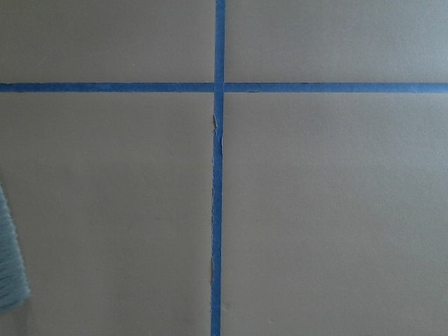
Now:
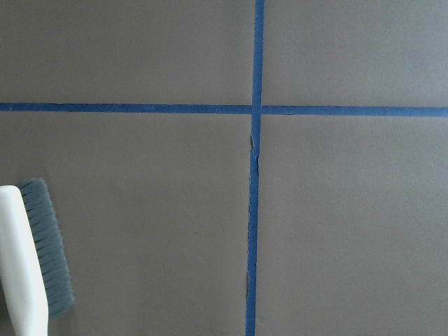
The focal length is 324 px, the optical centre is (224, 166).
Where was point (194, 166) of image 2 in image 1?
[154, 148]
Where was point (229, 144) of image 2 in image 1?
[190, 124]
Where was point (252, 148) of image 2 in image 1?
[215, 128]
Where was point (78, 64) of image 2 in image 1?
[27, 41]
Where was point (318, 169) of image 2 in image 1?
[283, 149]
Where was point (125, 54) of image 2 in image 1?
[78, 30]
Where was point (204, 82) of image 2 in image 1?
[163, 58]
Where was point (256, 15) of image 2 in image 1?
out of view
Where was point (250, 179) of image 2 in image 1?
[213, 160]
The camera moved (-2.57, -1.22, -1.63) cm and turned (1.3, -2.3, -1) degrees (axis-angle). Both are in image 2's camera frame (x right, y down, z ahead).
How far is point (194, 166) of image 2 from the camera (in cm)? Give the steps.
Match in image 1: (154, 148)
Lens distortion: small
Corrected for the turn = (154, 148) rotated by (-1.3, 2.3, 1) degrees = (168, 154)
Shift in x = 168 - 194 = -26 px
Pixels from centre = 168 - 224 = -56 px
Depth = (focal length * move right - pixels from centre * move ahead) / shift = (324 * (-2.57) - (-56) * (-1.63)) / (-26) = (-832.68 - 91.28) / (-26) = -923.96 / (-26) = 35.5 cm
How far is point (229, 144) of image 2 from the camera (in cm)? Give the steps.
Match in image 1: (190, 124)
Lens distortion: small
Corrected for the turn = (190, 124) rotated by (-1.3, 2.3, 1) degrees = (204, 131)
Shift in x = 204 - 229 = -25 px
Pixels from centre = 204 - 224 = -20 px
Depth = (focal length * move right - pixels from centre * move ahead) / shift = (324 * (-2.57) - (-20) * (-1.63)) / (-25) = (-832.68 - 32.6) / (-25) = -865.28 / (-25) = 34.6 cm
